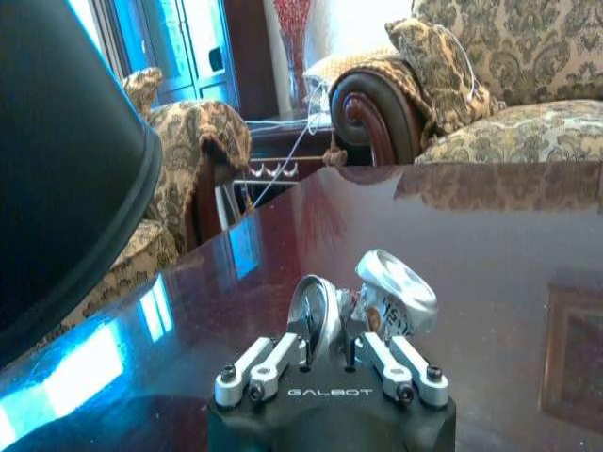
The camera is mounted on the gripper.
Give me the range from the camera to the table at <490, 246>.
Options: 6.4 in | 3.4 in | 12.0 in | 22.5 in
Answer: 12.0 in
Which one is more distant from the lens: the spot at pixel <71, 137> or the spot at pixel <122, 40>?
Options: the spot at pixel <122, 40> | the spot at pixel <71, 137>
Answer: the spot at pixel <122, 40>
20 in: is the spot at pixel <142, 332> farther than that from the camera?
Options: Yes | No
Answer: No
